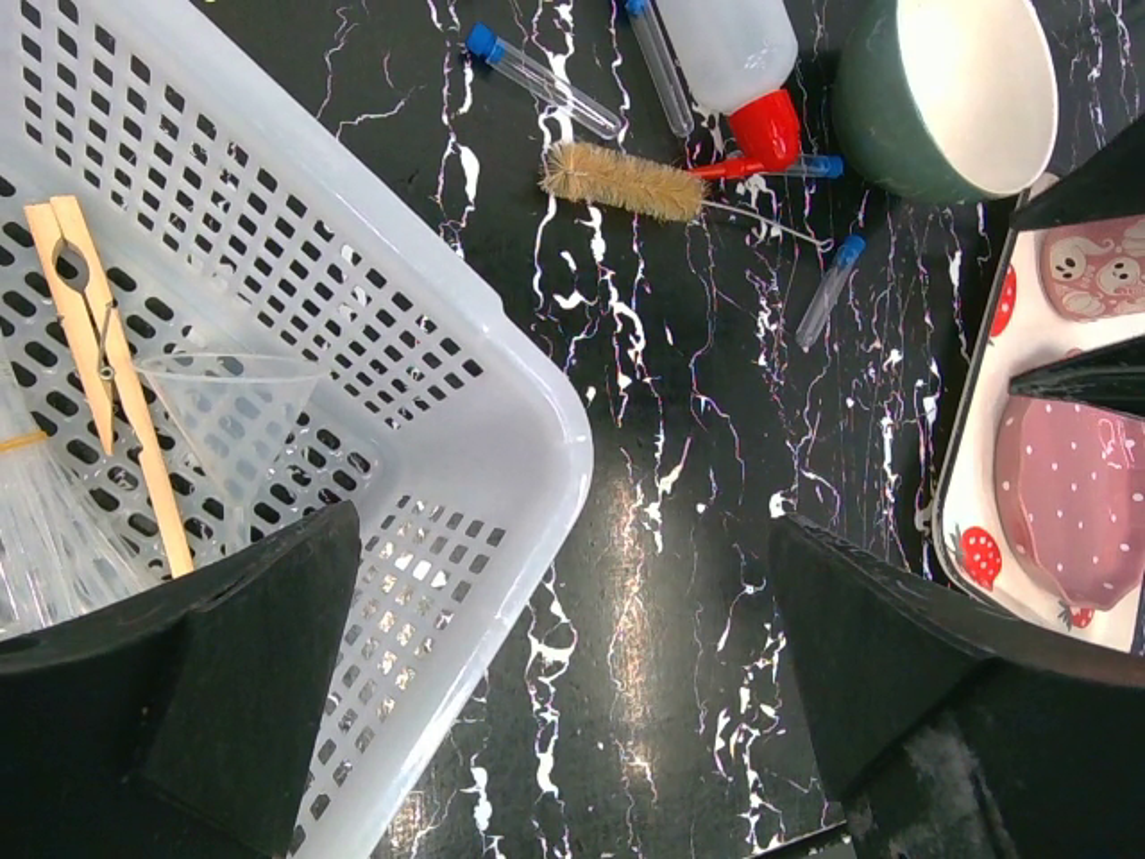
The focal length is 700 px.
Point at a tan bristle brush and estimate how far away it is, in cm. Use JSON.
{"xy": [582, 170], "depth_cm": 34.0}
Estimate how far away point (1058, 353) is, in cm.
55.3
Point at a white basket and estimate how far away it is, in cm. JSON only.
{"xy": [244, 231], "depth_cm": 23.0}
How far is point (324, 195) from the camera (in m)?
0.200
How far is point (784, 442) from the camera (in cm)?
41.6
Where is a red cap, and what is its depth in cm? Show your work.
Pixel: (764, 126)
Edges: (755, 102), (786, 168)
Apparent span = √((786 − 755)² + (168 − 102)²) = 73 px
Real span ≈ 3.9 cm
Distance = focal length × real span / apparent span = 700 × 3.9 / 73 = 37.4 cm
